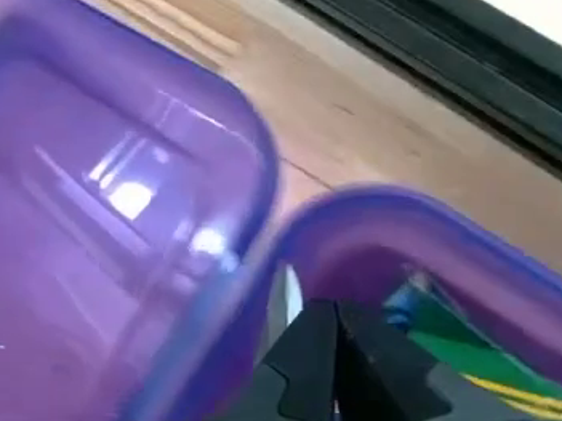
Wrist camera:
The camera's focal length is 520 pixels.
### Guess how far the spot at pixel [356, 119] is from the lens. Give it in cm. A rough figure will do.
It's roughly 13 centimetres from the lens.

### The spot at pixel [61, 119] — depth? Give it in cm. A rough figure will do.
Close to 15 centimetres.

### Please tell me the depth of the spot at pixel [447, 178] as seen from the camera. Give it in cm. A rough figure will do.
Around 12 centimetres.

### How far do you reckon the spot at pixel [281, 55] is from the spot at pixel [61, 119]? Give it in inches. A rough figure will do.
It's about 3 inches.

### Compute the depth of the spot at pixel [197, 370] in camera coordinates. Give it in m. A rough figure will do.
Somewhere near 0.13 metres.

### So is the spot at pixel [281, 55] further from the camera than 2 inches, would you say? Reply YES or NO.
YES

